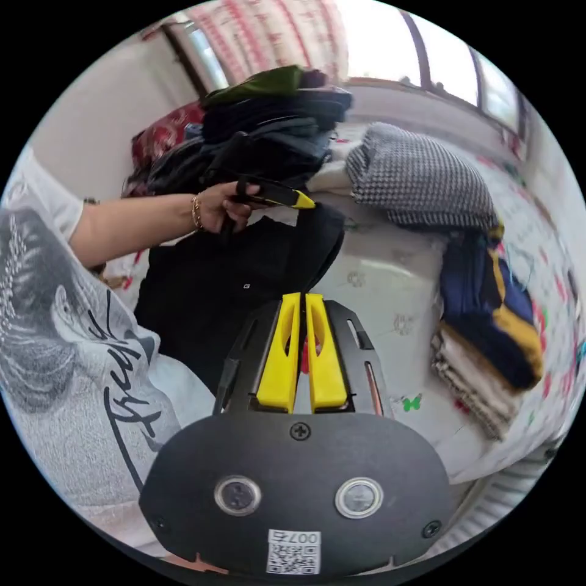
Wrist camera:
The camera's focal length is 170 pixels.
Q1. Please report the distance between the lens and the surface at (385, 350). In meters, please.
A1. 0.231

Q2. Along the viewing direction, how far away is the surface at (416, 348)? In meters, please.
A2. 0.220

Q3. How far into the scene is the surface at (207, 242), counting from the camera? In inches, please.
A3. 16.2

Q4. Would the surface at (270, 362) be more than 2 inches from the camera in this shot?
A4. yes

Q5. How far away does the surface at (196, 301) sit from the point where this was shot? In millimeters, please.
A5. 348

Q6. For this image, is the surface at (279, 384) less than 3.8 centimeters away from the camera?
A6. no

